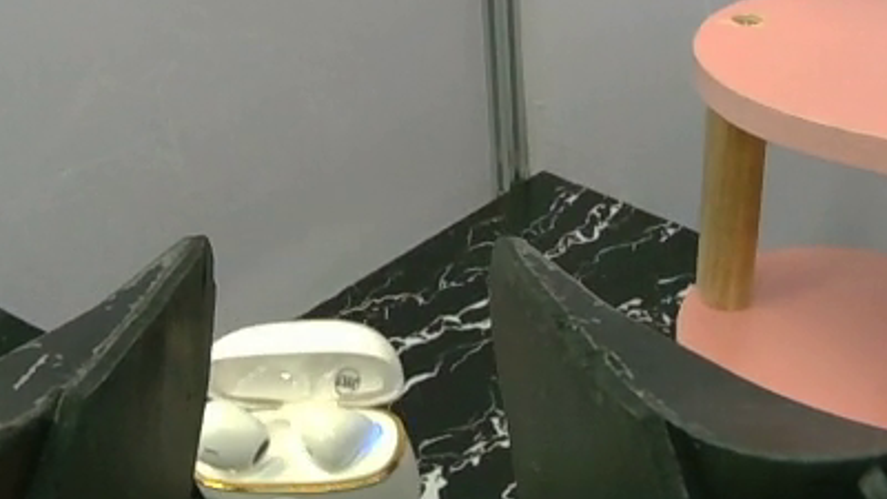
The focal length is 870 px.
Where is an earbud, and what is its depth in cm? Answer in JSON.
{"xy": [236, 442], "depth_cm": 20.2}
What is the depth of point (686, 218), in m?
0.884
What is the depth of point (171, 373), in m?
0.116
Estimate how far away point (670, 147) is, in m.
0.862
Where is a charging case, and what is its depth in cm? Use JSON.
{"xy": [284, 367], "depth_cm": 20.8}
